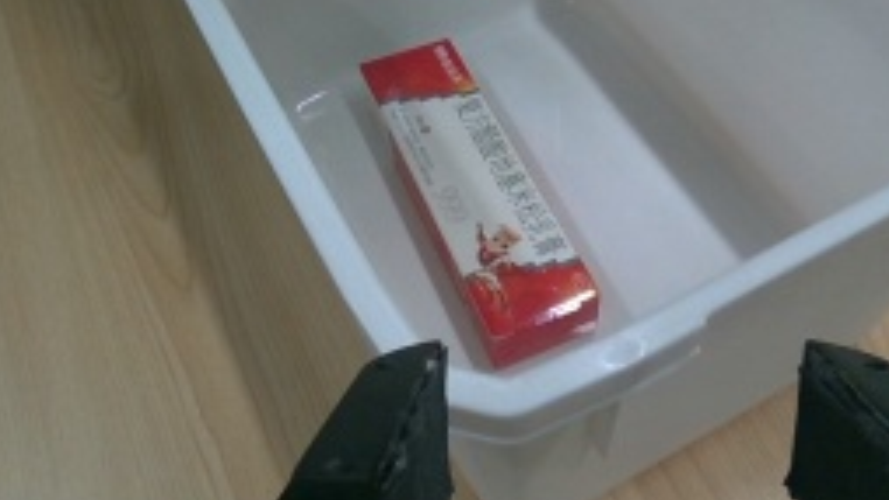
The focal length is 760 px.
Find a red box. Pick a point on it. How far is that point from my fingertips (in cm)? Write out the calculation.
Where the fingertips would meet: pixel (618, 414), depth ≈ 11.2 cm
Red box: pixel (477, 201), depth ≈ 27.7 cm
Forward = object depth − fingertip depth = 27.7 − 11.2 = 16.5 cm
Right of the fingertips ≈ -3.8 cm
Down from the fingertips ≈ -6.6 cm
Straight-line distance = √(forward² + right² + down²) = √(16.5² + (-3.8)² + (-6.6)²) = 18.2 cm
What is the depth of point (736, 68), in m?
0.291
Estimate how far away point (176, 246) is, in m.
0.303
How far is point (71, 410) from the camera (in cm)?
27.1
